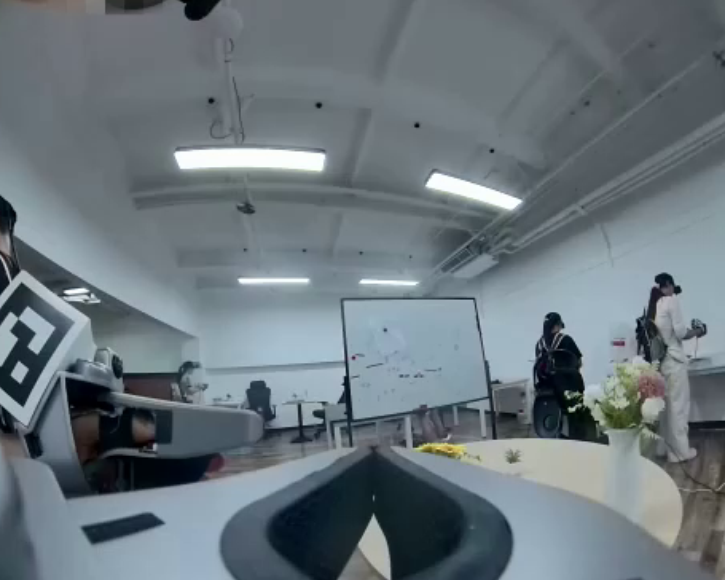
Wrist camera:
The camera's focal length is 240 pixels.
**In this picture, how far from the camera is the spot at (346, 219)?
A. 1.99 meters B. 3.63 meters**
B

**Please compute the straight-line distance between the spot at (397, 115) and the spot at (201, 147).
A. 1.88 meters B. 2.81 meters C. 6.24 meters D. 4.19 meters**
A

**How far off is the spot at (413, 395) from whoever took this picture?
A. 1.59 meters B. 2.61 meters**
A

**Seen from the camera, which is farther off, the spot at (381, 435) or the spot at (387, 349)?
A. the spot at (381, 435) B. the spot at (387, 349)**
A

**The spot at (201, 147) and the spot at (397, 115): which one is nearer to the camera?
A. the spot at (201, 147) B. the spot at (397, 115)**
A

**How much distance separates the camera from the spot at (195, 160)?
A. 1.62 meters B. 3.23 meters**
A

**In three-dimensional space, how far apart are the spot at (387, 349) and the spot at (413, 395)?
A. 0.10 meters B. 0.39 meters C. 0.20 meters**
B

